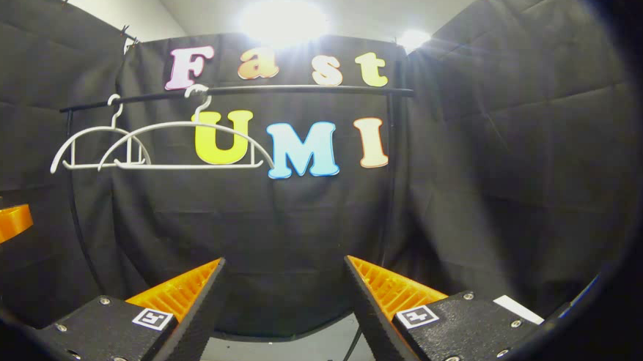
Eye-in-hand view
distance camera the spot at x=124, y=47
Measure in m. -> 0.871 meters
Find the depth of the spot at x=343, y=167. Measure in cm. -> 122.8 centimeters
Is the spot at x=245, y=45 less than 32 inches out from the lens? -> no
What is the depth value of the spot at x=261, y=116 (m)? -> 1.174 meters
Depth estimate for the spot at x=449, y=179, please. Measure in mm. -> 956 millimeters
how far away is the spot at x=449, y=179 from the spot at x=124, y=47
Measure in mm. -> 2070 millimeters
